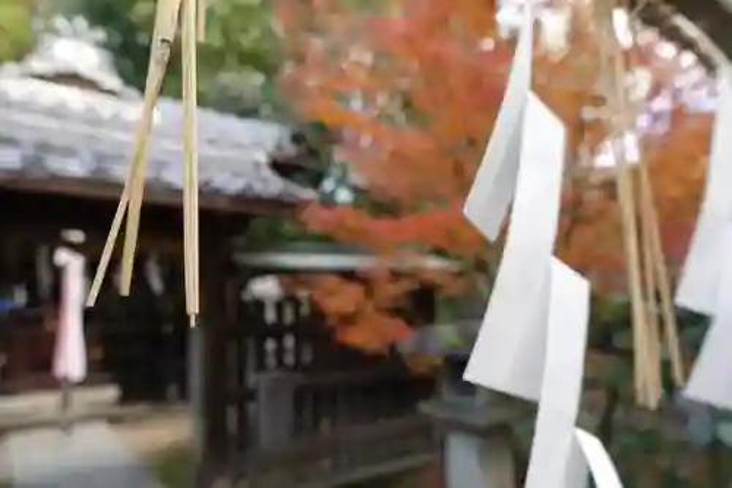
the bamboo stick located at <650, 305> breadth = 0.5 centimeters
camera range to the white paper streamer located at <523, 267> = 83.4 centimeters
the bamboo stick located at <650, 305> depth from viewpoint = 91.2 centimeters
